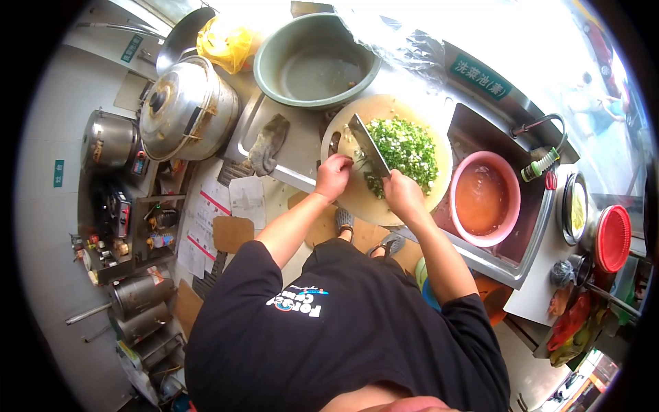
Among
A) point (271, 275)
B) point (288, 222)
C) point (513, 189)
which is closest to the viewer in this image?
point (271, 275)

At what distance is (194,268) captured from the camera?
59.50 inches

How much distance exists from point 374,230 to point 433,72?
962mm

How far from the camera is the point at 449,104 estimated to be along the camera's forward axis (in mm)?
533

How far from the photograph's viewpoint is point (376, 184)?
0.548 meters

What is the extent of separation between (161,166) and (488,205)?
1974mm

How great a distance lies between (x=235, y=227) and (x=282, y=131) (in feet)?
3.577

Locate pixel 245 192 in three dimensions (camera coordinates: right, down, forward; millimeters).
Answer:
(-629, -133, 1382)

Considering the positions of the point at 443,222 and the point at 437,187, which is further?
the point at 443,222

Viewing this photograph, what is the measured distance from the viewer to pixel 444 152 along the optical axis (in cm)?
52.1

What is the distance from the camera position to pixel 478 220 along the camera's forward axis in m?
0.699

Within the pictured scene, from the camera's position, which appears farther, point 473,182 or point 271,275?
point 473,182

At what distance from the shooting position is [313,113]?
0.568 m

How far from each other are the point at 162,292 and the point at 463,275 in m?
2.269

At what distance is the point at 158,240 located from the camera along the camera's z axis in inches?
49.68

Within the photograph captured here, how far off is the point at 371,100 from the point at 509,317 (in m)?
1.513

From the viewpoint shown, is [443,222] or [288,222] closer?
[288,222]

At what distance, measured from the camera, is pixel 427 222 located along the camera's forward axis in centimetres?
37.3

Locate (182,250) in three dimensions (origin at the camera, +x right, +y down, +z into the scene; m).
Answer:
(-1.379, 0.345, 1.515)

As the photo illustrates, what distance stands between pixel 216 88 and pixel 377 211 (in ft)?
1.912

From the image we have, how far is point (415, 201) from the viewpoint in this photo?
0.402 metres

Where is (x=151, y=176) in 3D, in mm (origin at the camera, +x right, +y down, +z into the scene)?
(-1239, -235, 1007)

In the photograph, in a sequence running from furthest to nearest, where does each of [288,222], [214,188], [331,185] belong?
1. [214,188]
2. [331,185]
3. [288,222]
